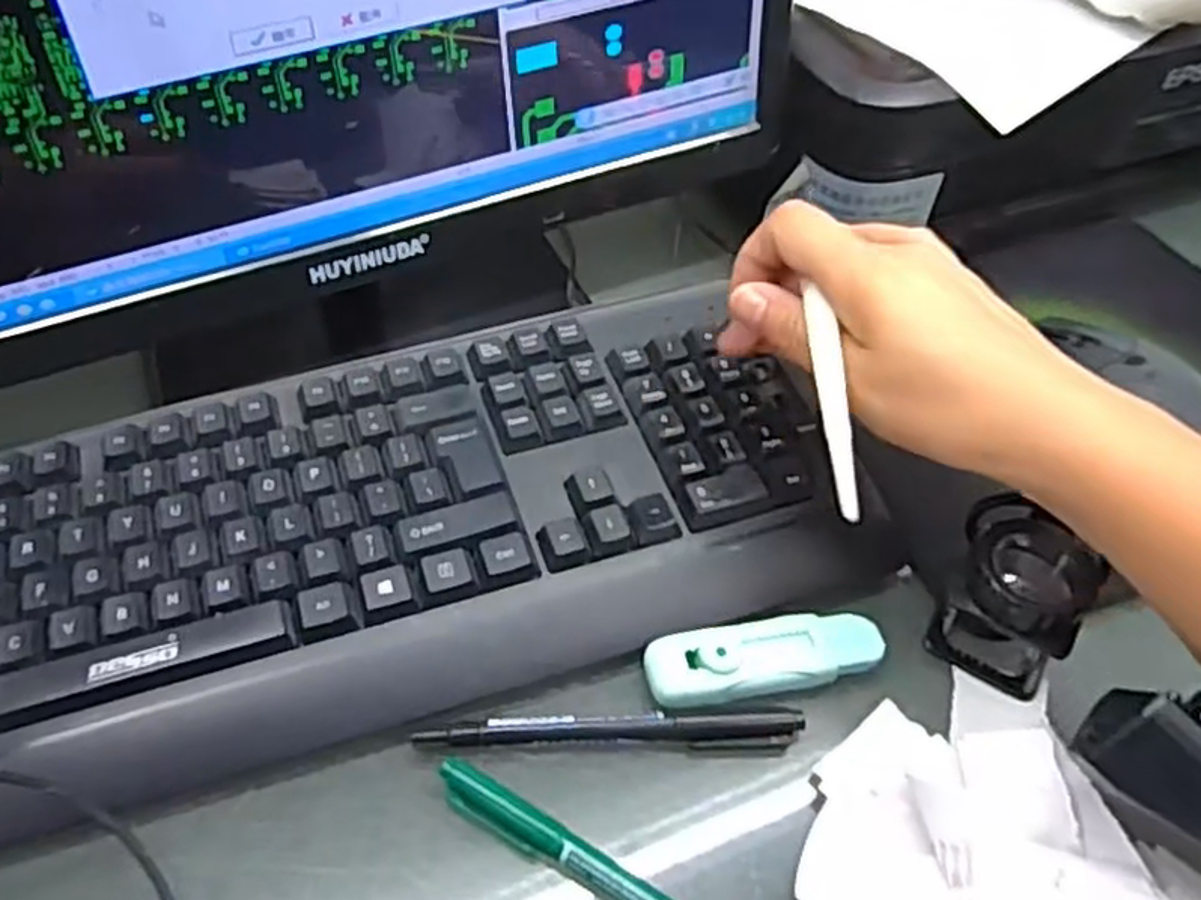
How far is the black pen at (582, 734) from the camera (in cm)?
33.9
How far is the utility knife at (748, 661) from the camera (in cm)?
34.9
